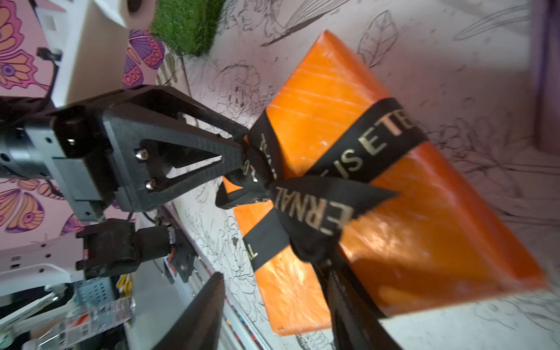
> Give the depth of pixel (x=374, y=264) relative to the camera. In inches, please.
3.5 in
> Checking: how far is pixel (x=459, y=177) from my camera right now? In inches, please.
3.0 in
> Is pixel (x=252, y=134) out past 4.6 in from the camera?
yes
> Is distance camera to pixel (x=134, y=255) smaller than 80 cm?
yes
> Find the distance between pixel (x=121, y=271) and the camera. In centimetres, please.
35.0 cm
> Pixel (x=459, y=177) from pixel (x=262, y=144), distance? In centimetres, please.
10.1 cm
